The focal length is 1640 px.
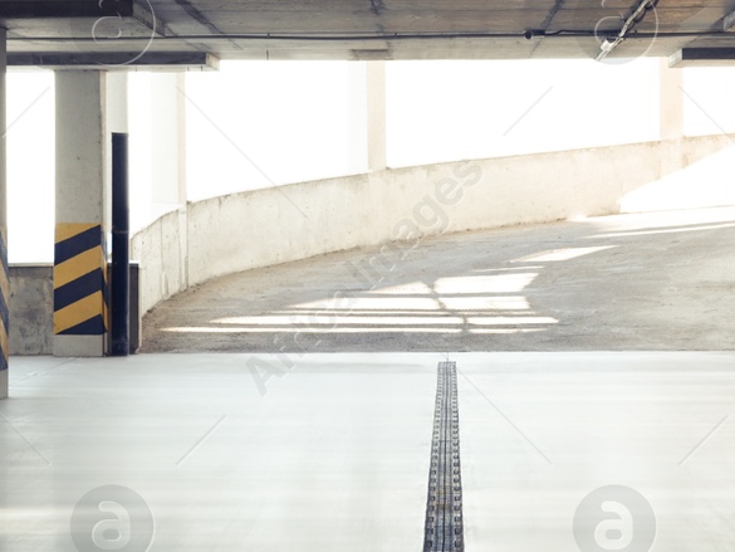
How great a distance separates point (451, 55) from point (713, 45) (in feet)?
7.60

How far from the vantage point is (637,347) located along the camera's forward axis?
591 inches

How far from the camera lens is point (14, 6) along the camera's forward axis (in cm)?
1003

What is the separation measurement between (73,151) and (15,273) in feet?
3.99

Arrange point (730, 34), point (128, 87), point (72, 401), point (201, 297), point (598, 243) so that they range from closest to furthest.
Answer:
point (72, 401) < point (730, 34) < point (128, 87) < point (201, 297) < point (598, 243)

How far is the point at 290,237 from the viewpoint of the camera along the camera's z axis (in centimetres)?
2361

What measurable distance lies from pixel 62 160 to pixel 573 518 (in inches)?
371

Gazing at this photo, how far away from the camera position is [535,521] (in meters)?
5.61

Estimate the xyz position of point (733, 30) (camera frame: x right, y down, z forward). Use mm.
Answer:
(2579, -1728, 11575)

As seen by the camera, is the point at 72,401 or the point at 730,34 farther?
the point at 730,34

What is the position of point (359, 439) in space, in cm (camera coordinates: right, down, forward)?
(-4, 80, 801)

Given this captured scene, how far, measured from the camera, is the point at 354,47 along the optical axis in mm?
13390

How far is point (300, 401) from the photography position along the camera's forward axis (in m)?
9.98

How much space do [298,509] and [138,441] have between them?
226 cm

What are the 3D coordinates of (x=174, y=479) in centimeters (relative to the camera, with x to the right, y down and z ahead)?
(-78, 82, 662)

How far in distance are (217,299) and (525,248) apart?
6.69 m

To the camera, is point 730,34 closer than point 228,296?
Yes

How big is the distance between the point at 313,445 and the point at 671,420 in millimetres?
2205

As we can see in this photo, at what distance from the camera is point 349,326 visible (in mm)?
16406

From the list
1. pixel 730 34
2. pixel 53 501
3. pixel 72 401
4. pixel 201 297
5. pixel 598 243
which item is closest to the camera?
pixel 53 501

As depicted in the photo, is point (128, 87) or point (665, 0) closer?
point (665, 0)

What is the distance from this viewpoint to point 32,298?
1454 cm

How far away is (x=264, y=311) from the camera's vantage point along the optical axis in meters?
17.8
